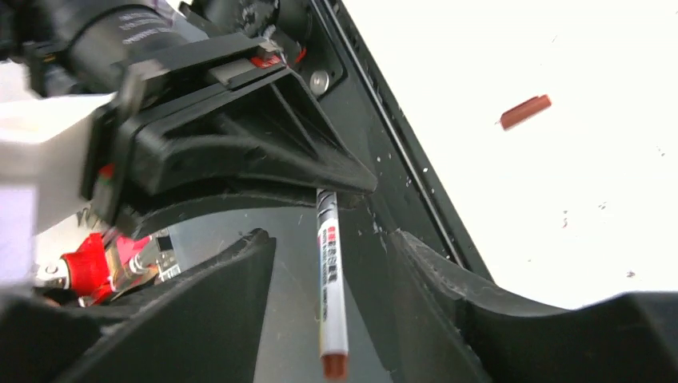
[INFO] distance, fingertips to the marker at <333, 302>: 1.2 inches
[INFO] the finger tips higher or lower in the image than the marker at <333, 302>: higher
